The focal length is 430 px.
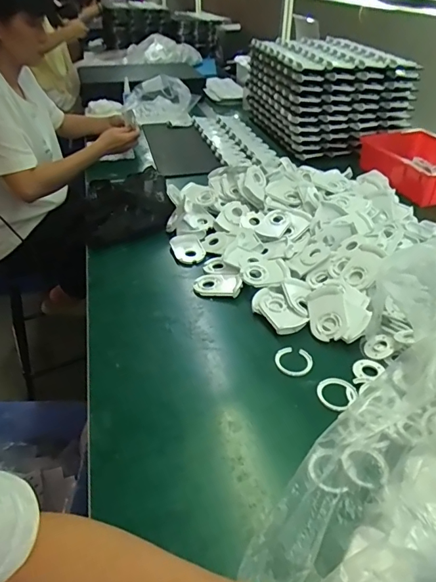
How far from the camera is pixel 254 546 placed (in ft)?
1.335

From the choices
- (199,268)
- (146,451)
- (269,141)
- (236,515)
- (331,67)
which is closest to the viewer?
(236,515)

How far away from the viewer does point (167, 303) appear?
0.721 metres

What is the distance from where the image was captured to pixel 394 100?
128.2 centimetres

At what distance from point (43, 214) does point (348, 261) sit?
2.830ft

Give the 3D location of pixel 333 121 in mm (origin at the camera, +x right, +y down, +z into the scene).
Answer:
(337, -496, 1266)

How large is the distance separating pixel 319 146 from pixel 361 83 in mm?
199

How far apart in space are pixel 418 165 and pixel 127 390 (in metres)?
1.044

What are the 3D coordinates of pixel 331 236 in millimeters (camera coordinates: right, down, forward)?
(219, -104, 831)

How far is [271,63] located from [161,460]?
4.109 feet

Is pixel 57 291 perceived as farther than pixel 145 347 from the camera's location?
Yes

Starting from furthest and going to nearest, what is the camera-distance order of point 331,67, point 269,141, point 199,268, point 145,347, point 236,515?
point 269,141 → point 331,67 → point 199,268 → point 145,347 → point 236,515

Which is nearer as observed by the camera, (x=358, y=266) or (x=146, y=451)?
(x=146, y=451)

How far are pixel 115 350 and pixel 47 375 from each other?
3.584ft

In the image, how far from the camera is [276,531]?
414 millimetres

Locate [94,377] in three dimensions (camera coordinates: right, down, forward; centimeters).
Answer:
(-17.1, 12.0, 60.2)

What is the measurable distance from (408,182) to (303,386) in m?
0.730

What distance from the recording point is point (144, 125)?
1.576 meters

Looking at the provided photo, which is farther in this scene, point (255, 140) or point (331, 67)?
point (255, 140)

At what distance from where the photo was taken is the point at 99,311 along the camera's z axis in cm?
72.3

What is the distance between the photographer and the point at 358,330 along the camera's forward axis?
0.639 metres

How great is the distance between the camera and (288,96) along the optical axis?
1.246 m

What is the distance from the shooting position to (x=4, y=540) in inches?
12.68
